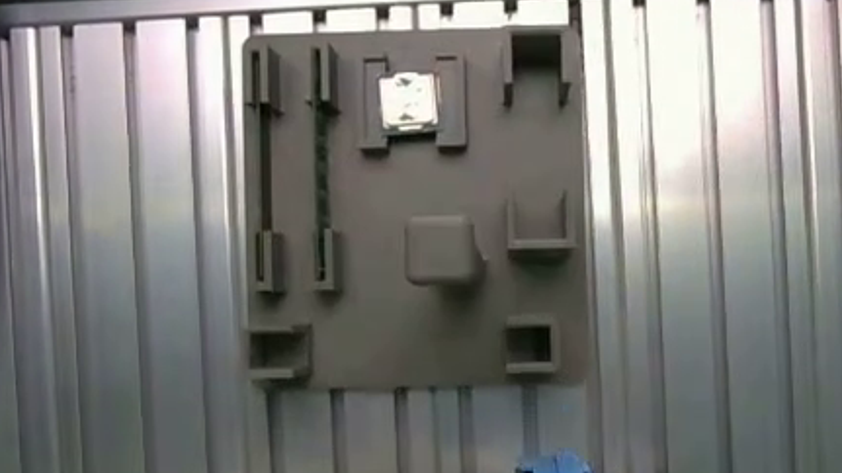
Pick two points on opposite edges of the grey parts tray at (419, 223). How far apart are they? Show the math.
Real span ≈ 21.2 cm
Edges: (410, 33), (419, 385)
Span in pixels = √((419 - 410)² + (385 - 33)²) = 352 px
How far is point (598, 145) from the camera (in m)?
0.474
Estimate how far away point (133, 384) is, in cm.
47.5
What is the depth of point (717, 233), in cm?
47.5
